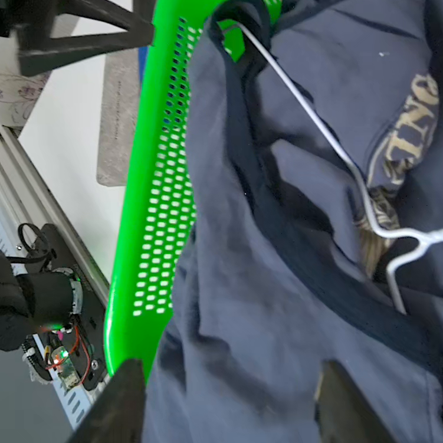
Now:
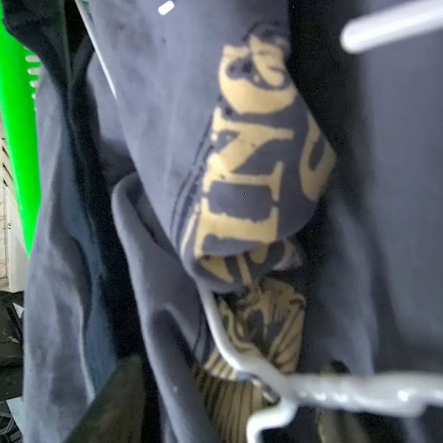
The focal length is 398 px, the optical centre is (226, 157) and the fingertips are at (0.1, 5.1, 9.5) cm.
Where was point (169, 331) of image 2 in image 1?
[347, 200]
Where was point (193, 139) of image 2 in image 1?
[393, 106]
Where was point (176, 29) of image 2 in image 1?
[386, 63]
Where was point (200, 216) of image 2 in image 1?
[391, 138]
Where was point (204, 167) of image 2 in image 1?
[399, 117]
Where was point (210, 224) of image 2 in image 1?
[395, 142]
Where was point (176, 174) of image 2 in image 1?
[378, 120]
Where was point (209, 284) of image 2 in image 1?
[375, 179]
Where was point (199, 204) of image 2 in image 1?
[391, 133]
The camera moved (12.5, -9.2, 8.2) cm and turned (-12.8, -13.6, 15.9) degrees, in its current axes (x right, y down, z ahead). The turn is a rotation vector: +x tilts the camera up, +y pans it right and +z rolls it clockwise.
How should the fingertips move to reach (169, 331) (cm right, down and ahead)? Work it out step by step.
Match in image 1: (347, 200)
Lens distortion: small
Without the rotation = (347, 200) rotated by (12.8, 13.6, -15.9) degrees = (457, 58)
Parallax in x = 457 - 169 = 288 px
Pixels from centre = 457 - 226 = 231 px
Depth = (focal length * move right - pixels from centre * move ahead) / parallax = (398 * 12.5 - 231 * 8.2) / 288 = (4975 - 1894.2) / 288 = 3080.8 / 288 = 10.7 cm
Right of the camera ~ -1.5 cm
Down from the camera ~ 4.4 cm
From the fingertips = (right, down, depth) - fingertips = (-1.5, 4.4, 10.7) - (0.1, 5.1, 9.5) = (-1.6, -0.7, 1.2) cm
Between the fingers? maybe
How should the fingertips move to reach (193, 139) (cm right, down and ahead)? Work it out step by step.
Match in image 1: (393, 106)
Lens distortion: small
Without the rotation = (393, 106) rotated by (12.8, 13.6, -15.9) degrees = (497, -73)
Parallax in x = 497 - 193 = 304 px
Pixels from centre = 497 - 226 = 271 px
Depth = (focal length * move right - pixels from centre * move ahead) / parallax = (398 * 12.5 - 271 * 8.2) / 304 = (4975 - 2222.2) / 304 = 2752.8 / 304 = 9.1 cm
Right of the camera = (x - centre x) * depth / focal length = (193 - 226) * 9.1 / 398 = -0.8 cm
Down from the camera = (y - centre y) * depth / focal length = (139 - 157) * 9.1 / 398 = -0.4 cm
From the fingertips = (right, down, depth) - fingertips = (-0.8, -0.4, 9.1) - (0.1, 5.1, 9.5) = (-0.9, -5.5, -0.4) cm
Between the fingers? no
